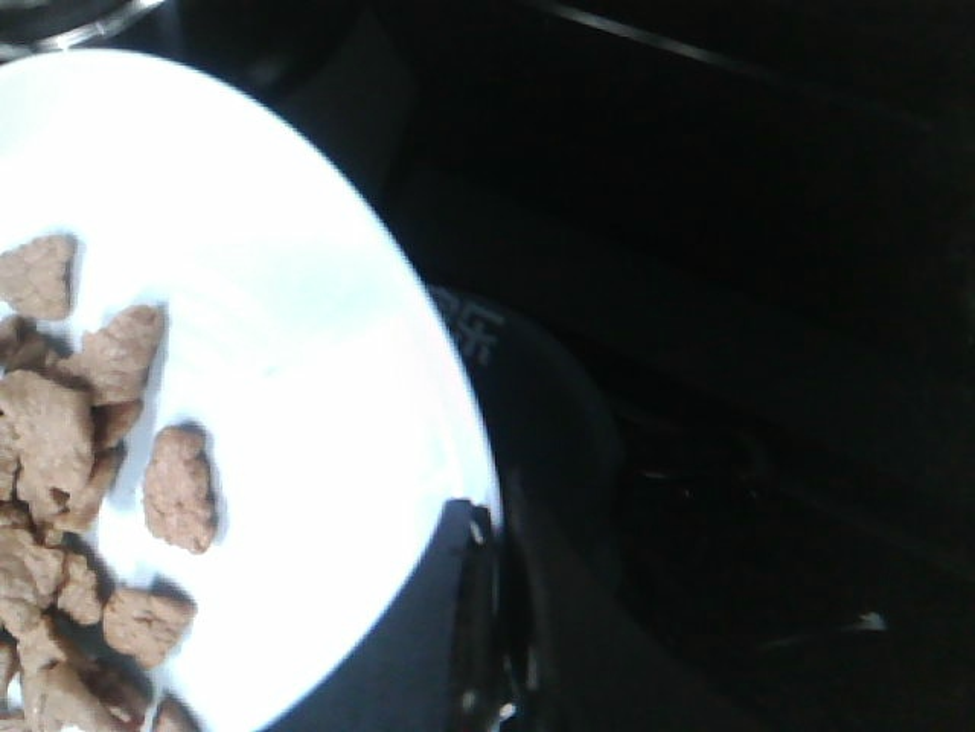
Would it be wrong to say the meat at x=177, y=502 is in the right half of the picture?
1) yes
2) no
1)
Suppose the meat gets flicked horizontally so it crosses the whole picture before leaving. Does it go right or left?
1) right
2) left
1)
